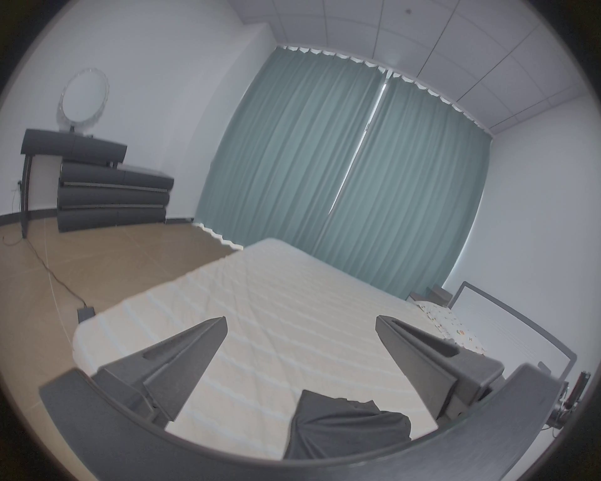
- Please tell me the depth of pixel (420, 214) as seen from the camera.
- Looks like 152.2 cm.
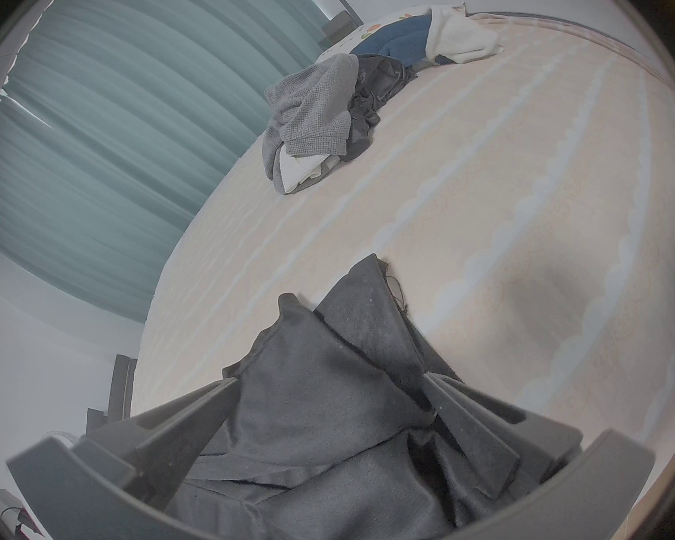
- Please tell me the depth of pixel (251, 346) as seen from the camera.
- Looks like 20.8 cm.
